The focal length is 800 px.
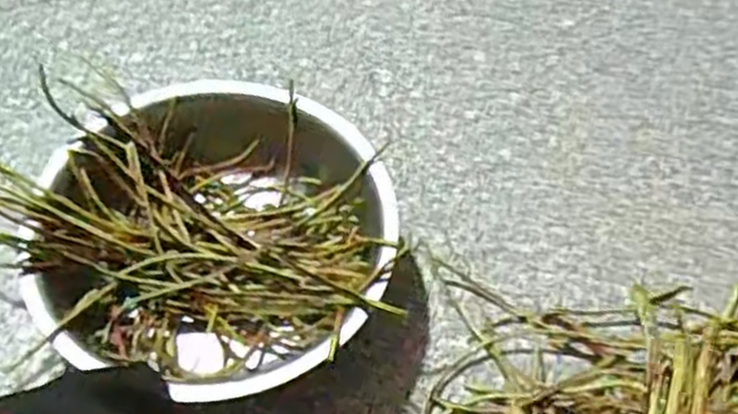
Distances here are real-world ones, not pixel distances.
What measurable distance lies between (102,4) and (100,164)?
35.8 centimetres

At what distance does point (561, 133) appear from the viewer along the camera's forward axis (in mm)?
963

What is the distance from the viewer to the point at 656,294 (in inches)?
33.17

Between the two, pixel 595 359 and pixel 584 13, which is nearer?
pixel 595 359

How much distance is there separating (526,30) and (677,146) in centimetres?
24.7

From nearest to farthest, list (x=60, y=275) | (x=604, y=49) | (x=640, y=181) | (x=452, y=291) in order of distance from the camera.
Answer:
(x=60, y=275) → (x=452, y=291) → (x=640, y=181) → (x=604, y=49)

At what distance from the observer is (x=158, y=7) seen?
1.052 m

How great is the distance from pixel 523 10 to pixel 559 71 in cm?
11.5

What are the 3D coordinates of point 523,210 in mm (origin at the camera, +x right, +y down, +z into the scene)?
(173, 5, 900)

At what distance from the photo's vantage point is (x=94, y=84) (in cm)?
98.4

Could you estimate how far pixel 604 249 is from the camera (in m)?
0.873

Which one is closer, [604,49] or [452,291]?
[452,291]

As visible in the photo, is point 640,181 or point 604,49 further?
point 604,49

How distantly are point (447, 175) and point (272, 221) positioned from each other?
0.217 meters

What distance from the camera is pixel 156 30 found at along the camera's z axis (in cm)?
103.1

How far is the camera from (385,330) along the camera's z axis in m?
0.803

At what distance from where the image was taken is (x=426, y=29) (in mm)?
1052

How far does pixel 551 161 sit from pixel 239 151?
0.360m

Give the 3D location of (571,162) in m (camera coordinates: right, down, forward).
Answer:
(0.237, -0.052, 0.941)

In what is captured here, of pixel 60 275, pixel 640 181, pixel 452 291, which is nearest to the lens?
pixel 60 275

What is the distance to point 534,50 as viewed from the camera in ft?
3.399

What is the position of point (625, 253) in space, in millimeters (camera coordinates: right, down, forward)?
(279, 51, 872)

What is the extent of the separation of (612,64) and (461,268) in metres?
0.370
